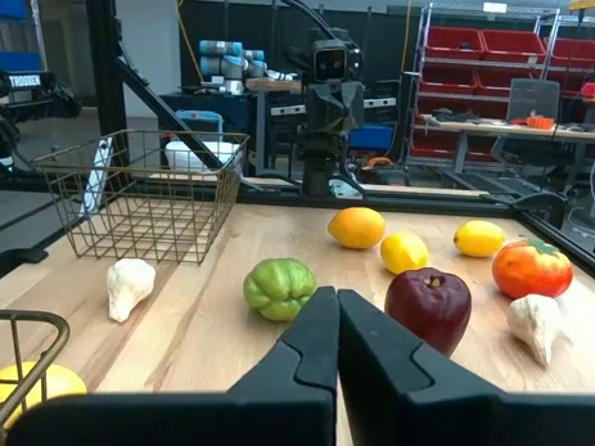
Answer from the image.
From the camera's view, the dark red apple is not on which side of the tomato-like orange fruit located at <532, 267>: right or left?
Right.

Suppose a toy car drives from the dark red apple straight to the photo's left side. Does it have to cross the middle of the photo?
Yes.

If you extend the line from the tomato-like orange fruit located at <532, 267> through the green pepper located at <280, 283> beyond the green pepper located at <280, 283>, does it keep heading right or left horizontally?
Left.

